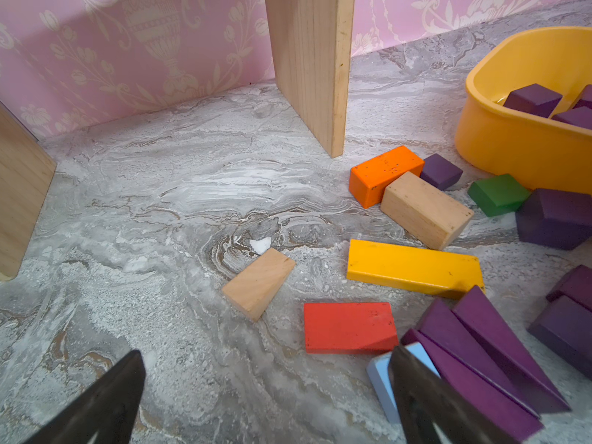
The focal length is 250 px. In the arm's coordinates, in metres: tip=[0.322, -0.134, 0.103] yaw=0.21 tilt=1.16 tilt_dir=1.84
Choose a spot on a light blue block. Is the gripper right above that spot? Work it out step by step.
Light blue block: at (377, 369)
Where the gripper would land: (287, 392)
Offset right in the image ≈ 0.053 m
Offset up in the image ≈ 0.006 m
Image right, in the arm's axes = (cos(yaw), sin(yaw)) = (cos(0.21), sin(0.21)) = (0.978, 0.208)
Image up, in the arm's axes = (-sin(yaw), cos(yaw)) = (-0.208, 0.978)
Move = offset right × image right + offset up × image up = 0.053 × (0.978, 0.208) + 0.006 × (-0.208, 0.978) = (0.051, 0.017) m
Goal = tip + move = (0.322, -0.134) + (0.051, 0.017) = (0.373, -0.117) m
Length of the move = √(0.051² + 0.017²) = 0.054 m
Lined up (within 0.02 m)? 0.054 ≥ 0.02, so no
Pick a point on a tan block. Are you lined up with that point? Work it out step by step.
Tan block: at (421, 208)
Where the gripper would land: (287, 392)
Offset right in the image ≈ 0.115 m
Offset up in the image ≈ 0.109 m
Image right, in the arm's axes = (cos(yaw), sin(yaw)) = (cos(0.21), sin(0.21)) = (0.978, 0.208)
Image up, in the arm's axes = (-sin(yaw), cos(yaw)) = (-0.208, 0.978)
Move = offset right × image right + offset up × image up = 0.115 × (0.978, 0.208) + 0.109 × (-0.208, 0.978) = (0.090, 0.131) m
Goal = tip + move = (0.322, -0.134) + (0.090, 0.131) = (0.412, -0.003) m
Length of the move = √(0.090² + 0.131²) = 0.159 m
Lined up (within 0.02 m)? 0.159 ≥ 0.02, so no
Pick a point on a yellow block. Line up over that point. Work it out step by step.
Yellow block: at (411, 269)
Where the gripper would land: (287, 392)
Offset right in the image ≈ 0.099 m
Offset up in the image ≈ 0.069 m
Image right, in the arm's axes = (cos(yaw), sin(yaw)) = (cos(0.21), sin(0.21)) = (0.978, 0.208)
Image up, in the arm's axes = (-sin(yaw), cos(yaw)) = (-0.208, 0.978)
Move = offset right × image right + offset up × image up = 0.099 × (0.978, 0.208) + 0.069 × (-0.208, 0.978) = (0.082, 0.088) m
Goal = tip + move = (0.322, -0.134) + (0.082, 0.088) = (0.404, -0.046) m
Length of the move = √(0.082² + 0.088²) = 0.120 m
Lined up already (within 0.02 m)? 0.120 ≥ 0.02, so no
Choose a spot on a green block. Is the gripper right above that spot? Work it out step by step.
Green block: at (498, 195)
Where the gripper would land: (287, 392)
Offset right in the image ≈ 0.186 m
Offset up in the image ≈ 0.125 m
Image right, in the arm's axes = (cos(yaw), sin(yaw)) = (cos(0.21), sin(0.21)) = (0.978, 0.208)
Image up, in the arm's axes = (-sin(yaw), cos(yaw)) = (-0.208, 0.978)
Move = offset right × image right + offset up × image up = 0.186 × (0.978, 0.208) + 0.125 × (-0.208, 0.978) = (0.156, 0.161) m
Goal = tip + move = (0.322, -0.134) + (0.156, 0.161) = (0.478, 0.027) m
Length of the move = √(0.156² + 0.161²) = 0.224 m
Lined up (within 0.02 m)? 0.224 ≥ 0.02, so no
